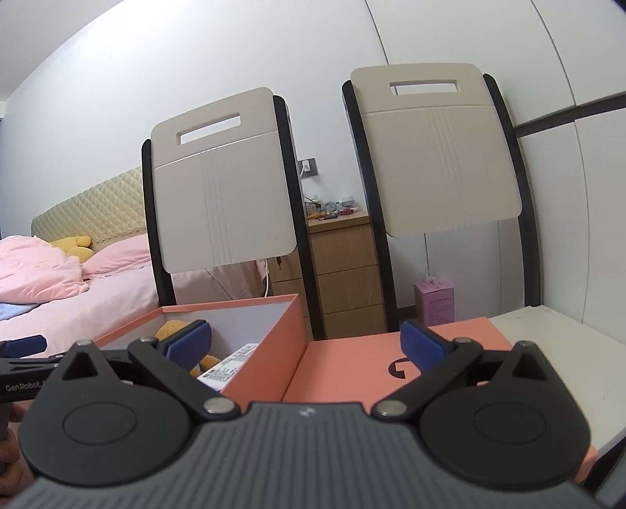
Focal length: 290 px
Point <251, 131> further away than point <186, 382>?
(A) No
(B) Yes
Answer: B
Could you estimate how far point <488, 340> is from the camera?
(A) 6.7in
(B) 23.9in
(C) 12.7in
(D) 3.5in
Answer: C
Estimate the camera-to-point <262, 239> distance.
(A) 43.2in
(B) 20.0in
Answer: B
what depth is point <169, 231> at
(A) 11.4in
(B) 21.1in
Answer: B
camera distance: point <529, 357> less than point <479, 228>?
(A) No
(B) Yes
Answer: B
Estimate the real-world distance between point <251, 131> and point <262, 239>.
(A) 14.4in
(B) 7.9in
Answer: B
